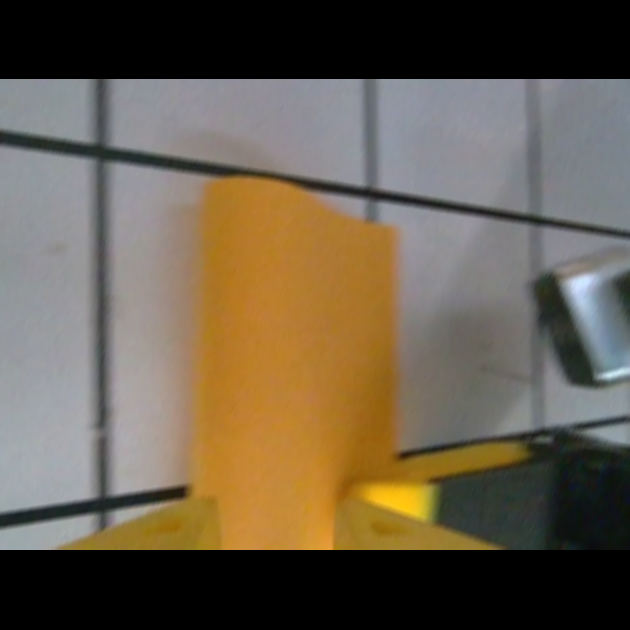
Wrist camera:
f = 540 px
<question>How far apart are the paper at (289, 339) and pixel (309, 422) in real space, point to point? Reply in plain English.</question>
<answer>Estimated: 2.9 cm.</answer>
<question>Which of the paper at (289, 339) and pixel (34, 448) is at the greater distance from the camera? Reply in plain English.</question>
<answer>I'd go with the paper at (289, 339).</answer>
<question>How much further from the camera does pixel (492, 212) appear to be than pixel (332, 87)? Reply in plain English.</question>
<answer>Estimated 4.9 cm.</answer>
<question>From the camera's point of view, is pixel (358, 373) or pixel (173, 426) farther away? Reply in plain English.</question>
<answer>Pixel (358, 373), by depth.</answer>
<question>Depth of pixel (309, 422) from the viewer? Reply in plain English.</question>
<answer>18.6 cm, roughly.</answer>
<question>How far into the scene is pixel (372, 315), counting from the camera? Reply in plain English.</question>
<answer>I'd say 20.5 cm.</answer>
